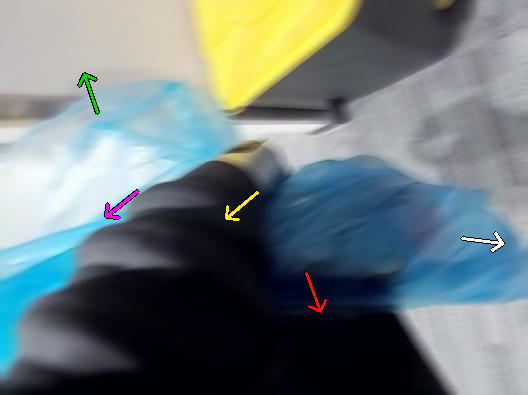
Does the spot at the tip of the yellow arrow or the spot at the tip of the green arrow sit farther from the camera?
spot at the tip of the green arrow

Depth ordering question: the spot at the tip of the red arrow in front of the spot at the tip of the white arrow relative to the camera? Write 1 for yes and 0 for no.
1

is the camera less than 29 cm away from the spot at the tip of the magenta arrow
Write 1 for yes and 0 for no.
1

